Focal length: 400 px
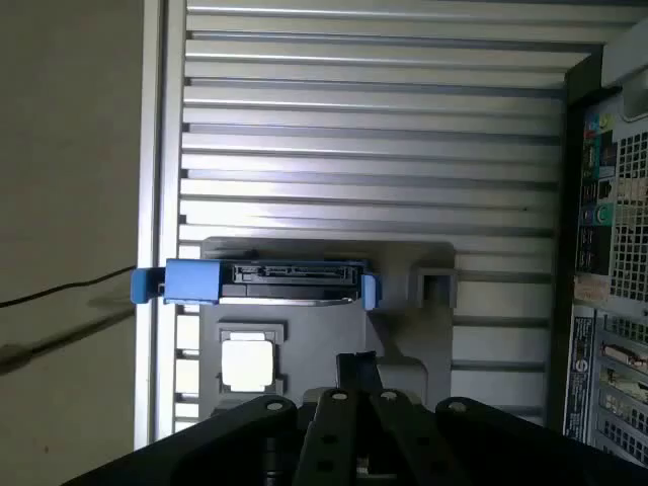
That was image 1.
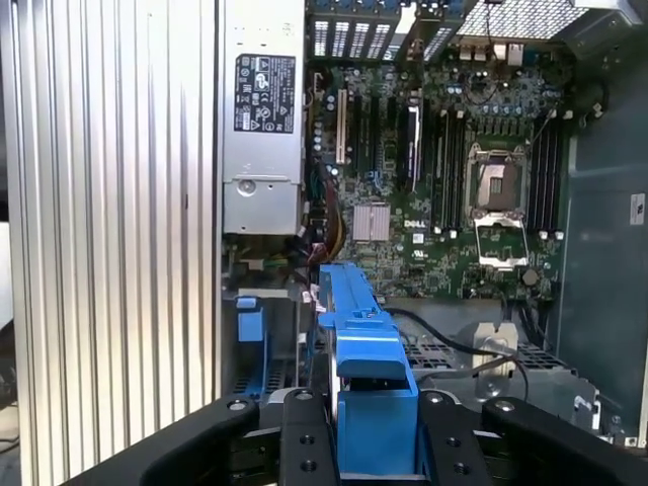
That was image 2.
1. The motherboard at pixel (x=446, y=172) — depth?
49.5 cm
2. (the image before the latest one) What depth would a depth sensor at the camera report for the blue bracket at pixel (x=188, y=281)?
19.7 cm
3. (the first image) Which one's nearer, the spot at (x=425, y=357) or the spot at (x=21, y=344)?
the spot at (x=425, y=357)
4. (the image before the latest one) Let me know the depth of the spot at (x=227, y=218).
35.1 cm
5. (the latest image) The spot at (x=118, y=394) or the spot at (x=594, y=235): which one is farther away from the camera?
the spot at (x=118, y=394)
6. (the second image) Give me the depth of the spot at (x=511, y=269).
47.7 cm
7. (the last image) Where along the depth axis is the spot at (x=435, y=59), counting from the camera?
47.3 cm
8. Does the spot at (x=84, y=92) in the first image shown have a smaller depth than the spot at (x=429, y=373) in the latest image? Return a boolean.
false
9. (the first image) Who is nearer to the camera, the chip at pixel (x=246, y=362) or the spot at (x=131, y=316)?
the chip at pixel (x=246, y=362)
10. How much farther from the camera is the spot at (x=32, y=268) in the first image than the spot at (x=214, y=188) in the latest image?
80.7 cm
